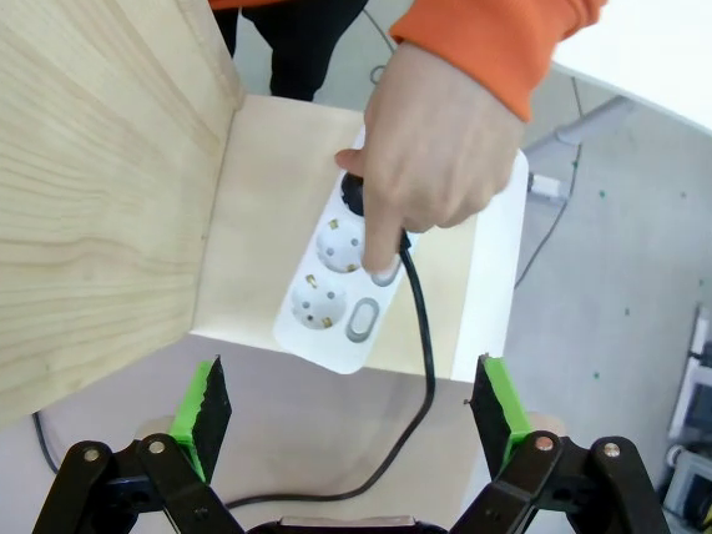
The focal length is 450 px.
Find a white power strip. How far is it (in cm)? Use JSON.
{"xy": [333, 308], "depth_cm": 30.2}
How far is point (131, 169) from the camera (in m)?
0.186
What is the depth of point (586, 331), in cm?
131.6
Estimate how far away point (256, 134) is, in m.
0.349
